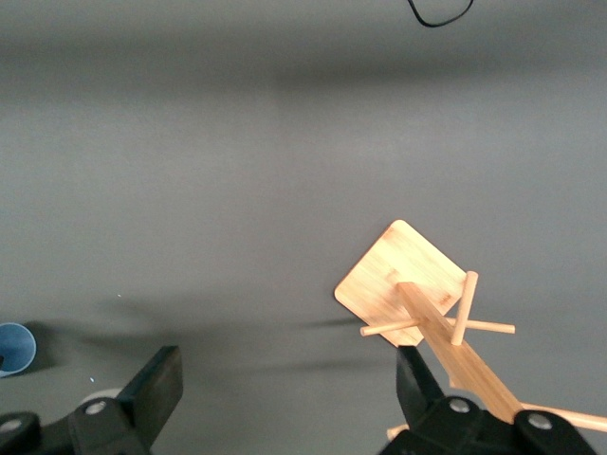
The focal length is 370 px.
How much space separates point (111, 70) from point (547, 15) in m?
0.660

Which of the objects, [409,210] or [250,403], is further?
[250,403]

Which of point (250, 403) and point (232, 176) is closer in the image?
point (232, 176)

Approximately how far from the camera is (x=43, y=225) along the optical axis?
1.916 feet

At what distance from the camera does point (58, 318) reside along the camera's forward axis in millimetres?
602

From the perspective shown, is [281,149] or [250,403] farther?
[250,403]

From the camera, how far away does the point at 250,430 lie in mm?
622

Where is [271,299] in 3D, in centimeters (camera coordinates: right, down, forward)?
(-5.5, 11.3, 59.5)

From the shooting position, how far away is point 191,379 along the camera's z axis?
612 mm

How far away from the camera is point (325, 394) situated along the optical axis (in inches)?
24.15

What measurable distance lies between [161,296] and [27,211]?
9.94 inches

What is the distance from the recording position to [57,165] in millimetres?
573

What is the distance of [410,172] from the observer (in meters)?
0.569

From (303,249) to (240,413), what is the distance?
0.302 metres

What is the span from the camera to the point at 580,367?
23.75 inches

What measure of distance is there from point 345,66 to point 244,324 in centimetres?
43.5

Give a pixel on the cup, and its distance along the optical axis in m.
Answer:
(14, 348), 0.589 m

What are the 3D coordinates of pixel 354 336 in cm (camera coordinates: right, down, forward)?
(7.9, 17.5, 60.1)
